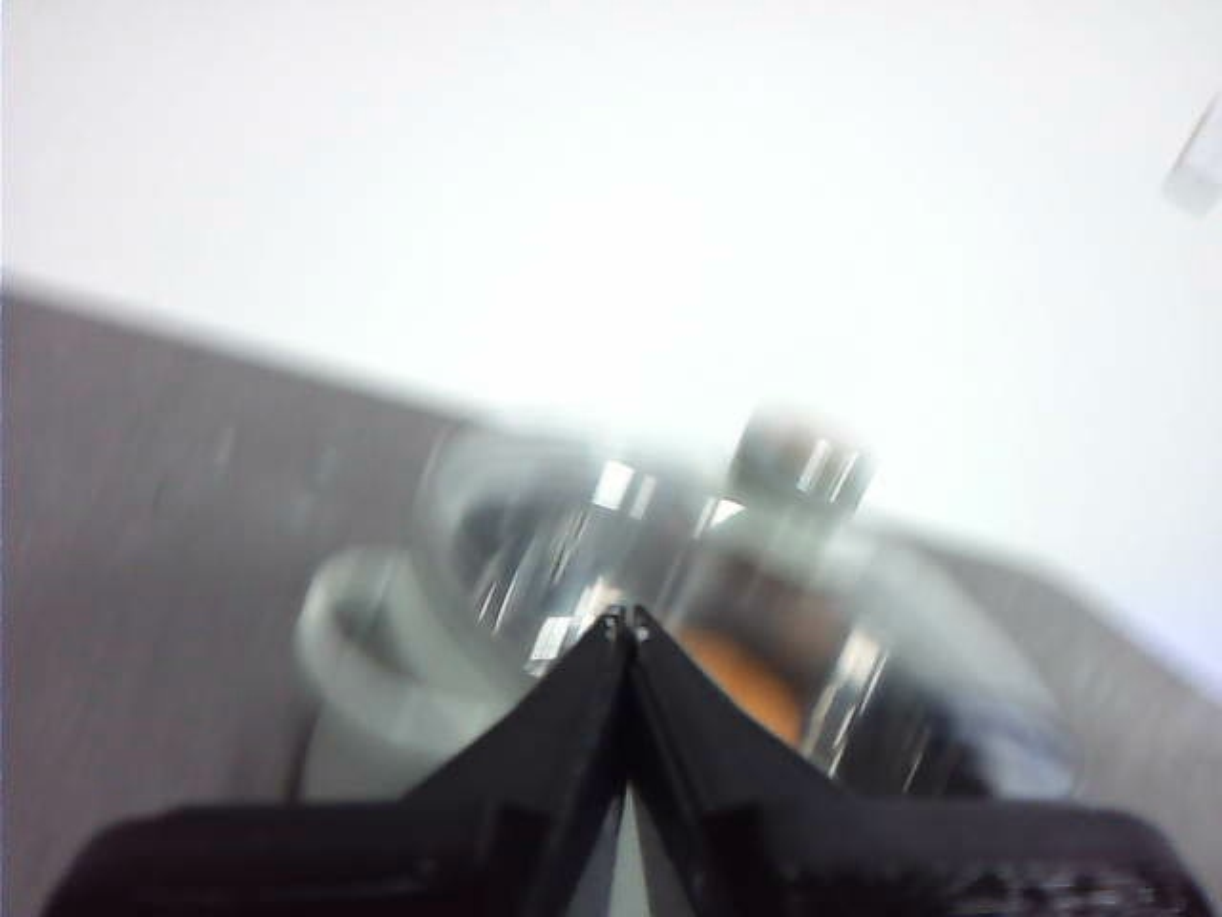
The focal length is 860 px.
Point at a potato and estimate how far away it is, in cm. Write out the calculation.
Position in the image: (749, 684)
Edges: (691, 629), (801, 730)
Span in pixels = sqrt((801 - 691)^2 + (730 - 629)^2) = 149 px
Real span: about 5.8 cm
Depth = focal length * real span / span in pixels = 860 * 5.8 / 149 = 33.5 cm
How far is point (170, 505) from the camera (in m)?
0.472
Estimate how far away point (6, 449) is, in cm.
45.9
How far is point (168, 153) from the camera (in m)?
0.667
